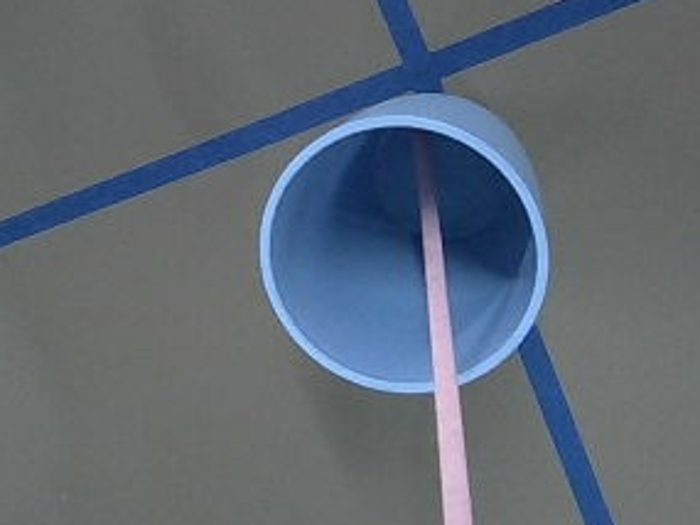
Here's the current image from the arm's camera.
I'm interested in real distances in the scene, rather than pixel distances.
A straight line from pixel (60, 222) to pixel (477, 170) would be 167 mm long.
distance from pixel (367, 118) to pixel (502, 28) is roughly 110 mm
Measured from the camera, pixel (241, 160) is 423 mm away.
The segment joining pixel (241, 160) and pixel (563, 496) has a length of 175 mm.
